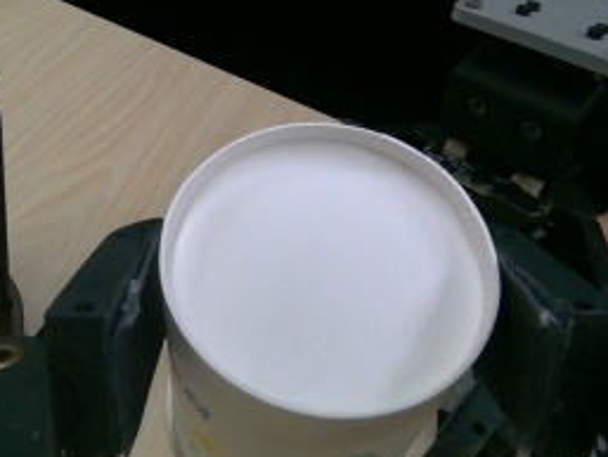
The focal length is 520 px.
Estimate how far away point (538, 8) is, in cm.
15.4
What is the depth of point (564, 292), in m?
0.072
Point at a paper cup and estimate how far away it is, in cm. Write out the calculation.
Position in the image: (327, 259)
Opposite edges: (165, 318), (494, 309)
Size in pixels = √((494 - 165)² + (318 - 309)²) = 329 px
Real size ≈ 4.9 cm
Distance from the camera = focal length · real size / size in pixels = 520 · 4.9 / 329 = 7.7 cm
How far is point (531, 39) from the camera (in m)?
0.143
